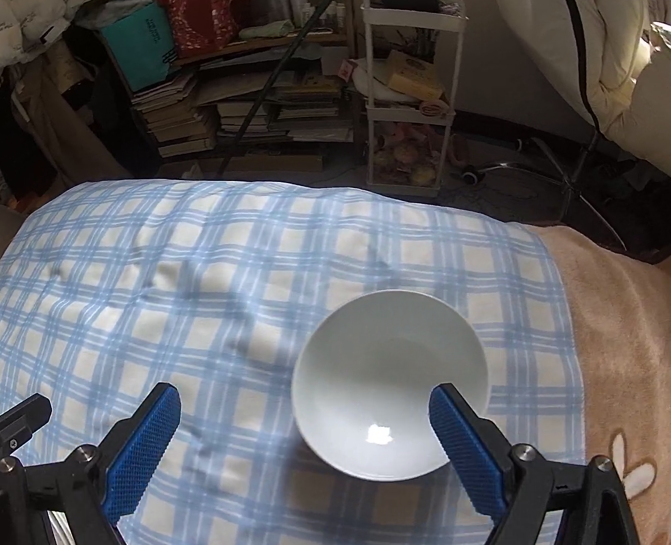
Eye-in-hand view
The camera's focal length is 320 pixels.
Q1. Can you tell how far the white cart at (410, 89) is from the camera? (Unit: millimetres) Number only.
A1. 577

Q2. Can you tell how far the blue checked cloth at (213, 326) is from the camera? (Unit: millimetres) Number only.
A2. 233

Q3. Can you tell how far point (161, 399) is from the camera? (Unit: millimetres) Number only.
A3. 87

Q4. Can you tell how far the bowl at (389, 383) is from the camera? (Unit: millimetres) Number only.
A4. 193

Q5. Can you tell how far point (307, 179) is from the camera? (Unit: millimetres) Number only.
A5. 936

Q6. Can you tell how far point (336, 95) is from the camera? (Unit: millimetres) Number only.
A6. 788

